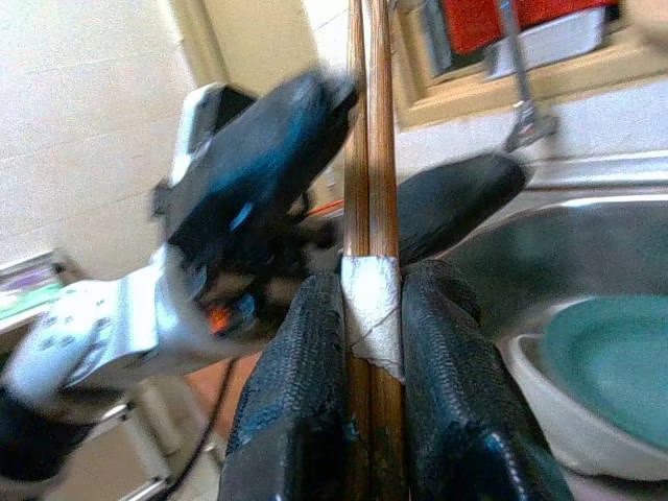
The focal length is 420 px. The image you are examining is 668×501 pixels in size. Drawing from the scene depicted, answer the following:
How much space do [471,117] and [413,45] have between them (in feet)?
0.664

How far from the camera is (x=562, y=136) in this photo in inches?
22.82

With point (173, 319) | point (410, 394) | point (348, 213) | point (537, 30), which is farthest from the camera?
point (537, 30)

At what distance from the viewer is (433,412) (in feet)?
0.198

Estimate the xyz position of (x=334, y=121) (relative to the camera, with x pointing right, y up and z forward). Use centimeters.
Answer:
(0.0, 2.8, 9.2)

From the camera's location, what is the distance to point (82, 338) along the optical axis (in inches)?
8.31

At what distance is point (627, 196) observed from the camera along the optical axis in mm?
467

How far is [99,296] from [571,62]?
618mm

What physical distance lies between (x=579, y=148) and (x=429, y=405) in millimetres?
620

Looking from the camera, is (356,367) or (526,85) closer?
(356,367)

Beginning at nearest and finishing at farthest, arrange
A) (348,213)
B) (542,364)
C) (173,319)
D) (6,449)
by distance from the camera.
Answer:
(348,213) < (173,319) < (6,449) < (542,364)

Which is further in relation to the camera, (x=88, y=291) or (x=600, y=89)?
(x=600, y=89)

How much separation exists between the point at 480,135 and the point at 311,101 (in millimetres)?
665

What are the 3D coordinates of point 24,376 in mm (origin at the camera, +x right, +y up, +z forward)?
(-161, -67, 218)

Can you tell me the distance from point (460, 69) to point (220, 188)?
0.767 m

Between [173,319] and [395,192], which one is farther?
[173,319]

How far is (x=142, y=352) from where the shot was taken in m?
0.200

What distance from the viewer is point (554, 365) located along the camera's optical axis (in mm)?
407

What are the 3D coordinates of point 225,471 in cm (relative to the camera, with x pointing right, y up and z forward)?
(-1.5, -3.1, 5.8)

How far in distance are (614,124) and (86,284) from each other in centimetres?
60.0

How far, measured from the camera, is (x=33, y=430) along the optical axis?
0.738ft

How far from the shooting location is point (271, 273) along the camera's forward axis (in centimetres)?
14.2

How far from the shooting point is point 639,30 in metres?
0.479
